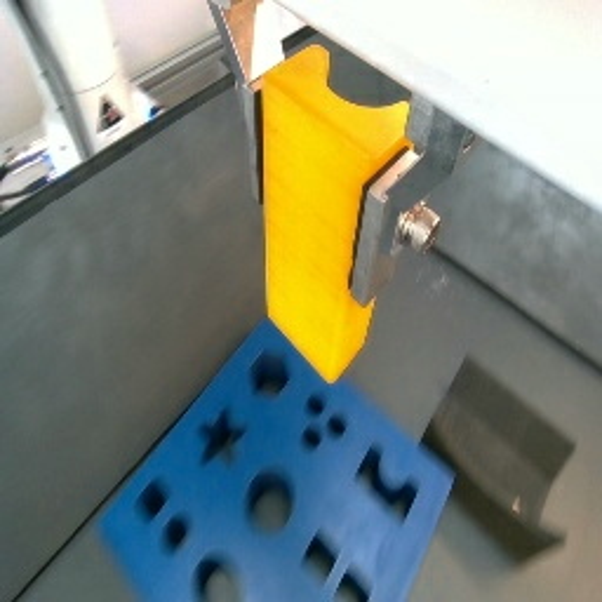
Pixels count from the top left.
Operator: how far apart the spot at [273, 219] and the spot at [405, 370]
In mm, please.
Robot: Close to 337 millimetres.
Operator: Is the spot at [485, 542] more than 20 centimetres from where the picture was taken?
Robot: Yep
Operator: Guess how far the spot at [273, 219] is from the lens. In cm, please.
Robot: 15 centimetres.
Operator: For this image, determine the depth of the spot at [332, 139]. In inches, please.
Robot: Roughly 5 inches from the viewpoint.
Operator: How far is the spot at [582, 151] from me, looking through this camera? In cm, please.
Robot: 6 centimetres, roughly.
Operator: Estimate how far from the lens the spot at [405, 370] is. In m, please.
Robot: The depth is 0.45 metres.
